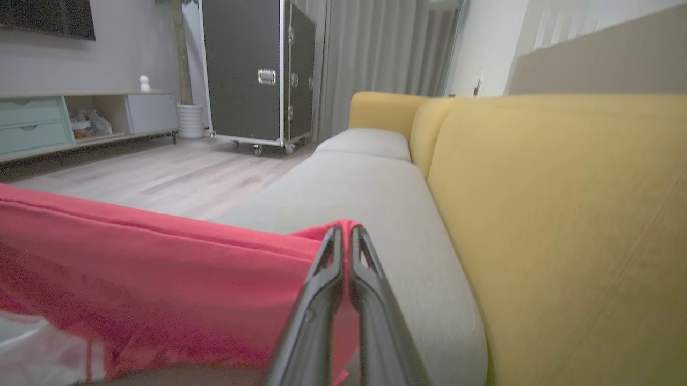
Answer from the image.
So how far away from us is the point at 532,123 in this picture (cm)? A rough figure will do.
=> Looks like 46 centimetres.
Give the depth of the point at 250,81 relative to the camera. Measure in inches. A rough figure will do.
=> The depth is 87 inches.
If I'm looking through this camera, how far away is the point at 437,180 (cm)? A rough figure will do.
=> Its depth is about 106 centimetres.
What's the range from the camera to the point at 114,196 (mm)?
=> Roughly 1428 millimetres from the viewpoint.
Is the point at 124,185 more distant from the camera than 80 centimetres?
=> Yes.
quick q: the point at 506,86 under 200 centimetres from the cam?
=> Yes.
